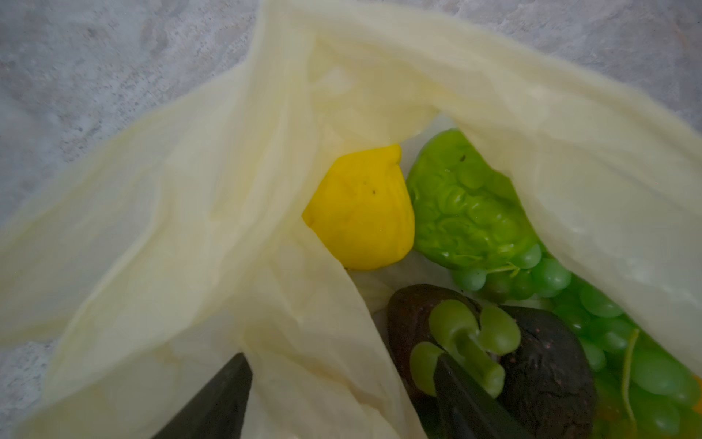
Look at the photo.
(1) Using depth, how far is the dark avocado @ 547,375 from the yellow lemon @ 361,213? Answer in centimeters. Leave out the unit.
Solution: 10.7
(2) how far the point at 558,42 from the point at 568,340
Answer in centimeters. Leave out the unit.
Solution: 22.6
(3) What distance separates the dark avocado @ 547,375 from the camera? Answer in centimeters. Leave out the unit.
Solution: 10.9
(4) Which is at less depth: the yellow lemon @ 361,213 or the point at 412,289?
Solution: yellow lemon @ 361,213
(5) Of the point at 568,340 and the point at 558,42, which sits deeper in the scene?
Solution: point at 558,42
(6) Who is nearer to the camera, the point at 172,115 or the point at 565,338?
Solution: point at 565,338
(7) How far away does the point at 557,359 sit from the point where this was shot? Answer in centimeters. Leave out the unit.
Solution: 11.1
